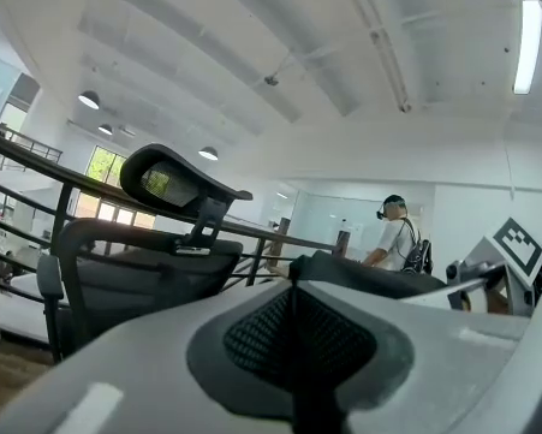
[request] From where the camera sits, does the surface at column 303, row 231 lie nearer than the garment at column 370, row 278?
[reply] no
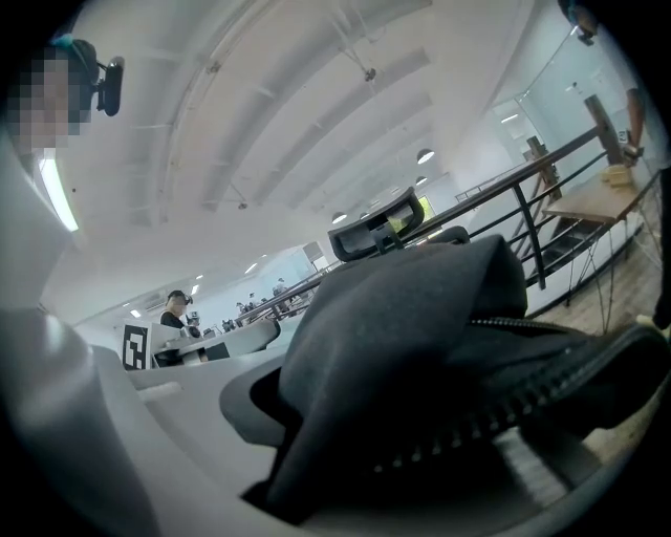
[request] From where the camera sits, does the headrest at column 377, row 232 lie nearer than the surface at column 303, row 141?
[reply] yes
